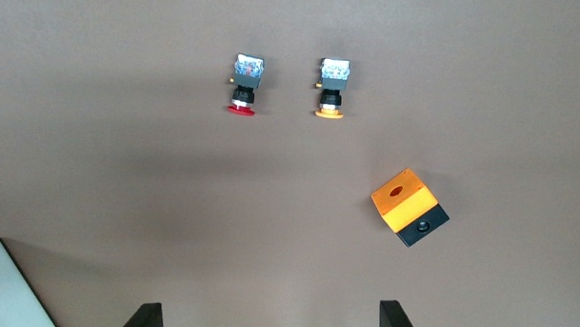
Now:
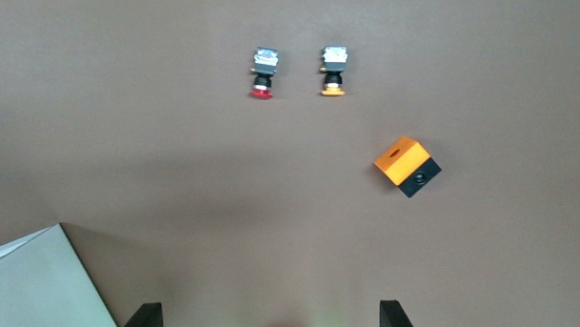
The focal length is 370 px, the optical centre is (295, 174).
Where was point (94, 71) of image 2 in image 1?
[35, 65]
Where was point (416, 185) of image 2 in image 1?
[418, 234]
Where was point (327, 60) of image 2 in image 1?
[324, 75]
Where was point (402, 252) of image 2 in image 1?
[392, 292]
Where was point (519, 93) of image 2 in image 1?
[551, 129]
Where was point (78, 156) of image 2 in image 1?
[19, 165]
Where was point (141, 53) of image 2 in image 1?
[93, 48]
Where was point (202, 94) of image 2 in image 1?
[169, 103]
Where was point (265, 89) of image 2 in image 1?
[245, 105]
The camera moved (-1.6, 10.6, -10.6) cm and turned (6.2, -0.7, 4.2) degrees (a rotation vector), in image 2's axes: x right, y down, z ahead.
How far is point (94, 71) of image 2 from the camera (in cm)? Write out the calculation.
Match in image 1: (35, 65)
Lens distortion: small
Without the rotation = (35, 65) rotated by (-6.2, 0.7, -4.2) degrees = (42, 126)
Shift in y = 126 - 71 = 55 px
Pixels from centre = 126 - 174 = -48 px
Depth = (focal length * move down - pixels from centre * move ahead) / shift = (370 * 10.6 - (-48) * (-10.6)) / 55 = (3922 - 508.8) / 55 = 3413.2 / 55 = 62.1 cm
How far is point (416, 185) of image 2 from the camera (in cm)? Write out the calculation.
Match in image 1: (418, 234)
Lens distortion: small
Without the rotation = (418, 234) rotated by (-6.2, 0.7, -4.2) degrees = (432, 267)
Shift in y = 267 - 185 = 82 px
Pixels from centre = 267 - 174 = 93 px
Depth = (focal length * move down - pixels from centre * move ahead) / shift = (370 * 10.6 - 93 * (-10.6)) / 82 = (3922 - (-985.8)) / 82 = 4907.8 / 82 = 59.9 cm
